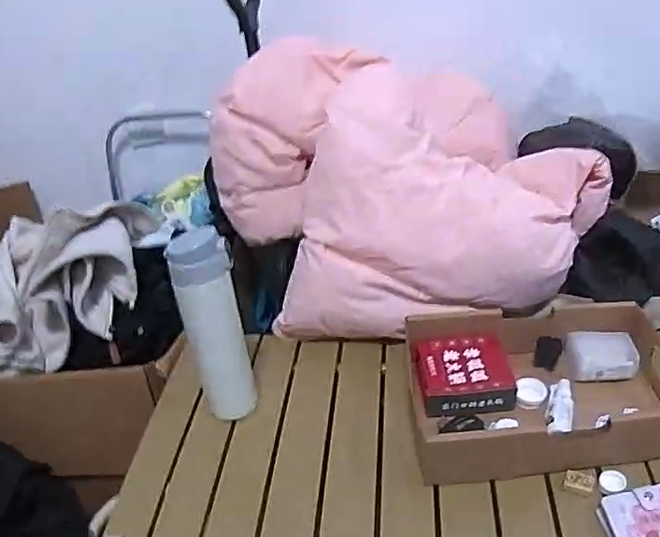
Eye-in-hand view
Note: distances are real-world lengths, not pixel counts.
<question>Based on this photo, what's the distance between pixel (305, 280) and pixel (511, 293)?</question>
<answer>0.264 m.</answer>
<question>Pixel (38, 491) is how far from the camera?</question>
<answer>0.723 m.</answer>
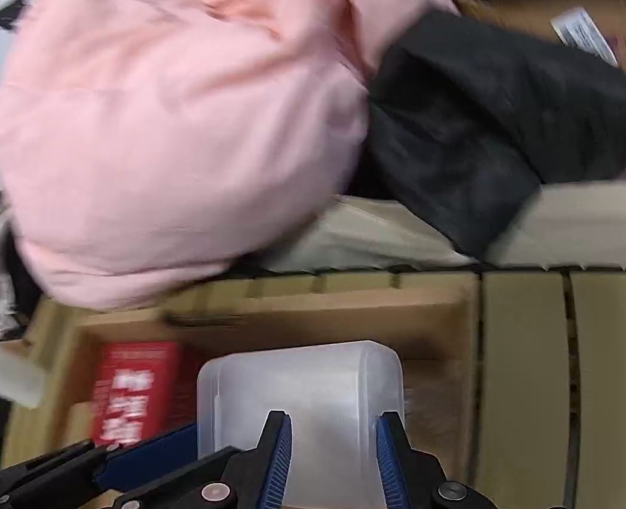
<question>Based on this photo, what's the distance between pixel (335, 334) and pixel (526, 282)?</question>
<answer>0.125 m.</answer>
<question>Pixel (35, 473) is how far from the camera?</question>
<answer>0.115 m.</answer>
